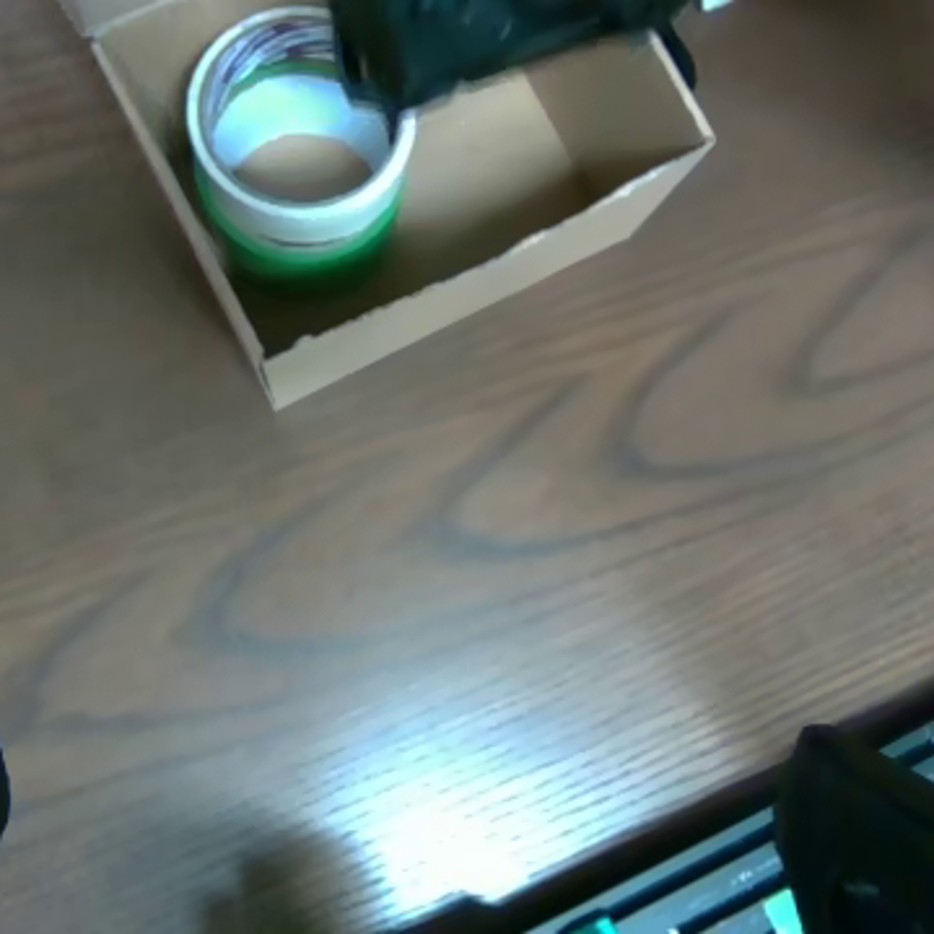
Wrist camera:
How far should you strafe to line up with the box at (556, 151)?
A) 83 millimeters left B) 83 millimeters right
B) 83 millimeters right
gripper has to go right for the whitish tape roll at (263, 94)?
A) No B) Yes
A) No
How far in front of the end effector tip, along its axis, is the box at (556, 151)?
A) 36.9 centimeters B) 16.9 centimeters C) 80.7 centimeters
A) 36.9 centimeters
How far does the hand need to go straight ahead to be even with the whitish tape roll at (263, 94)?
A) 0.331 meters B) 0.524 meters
A) 0.331 meters
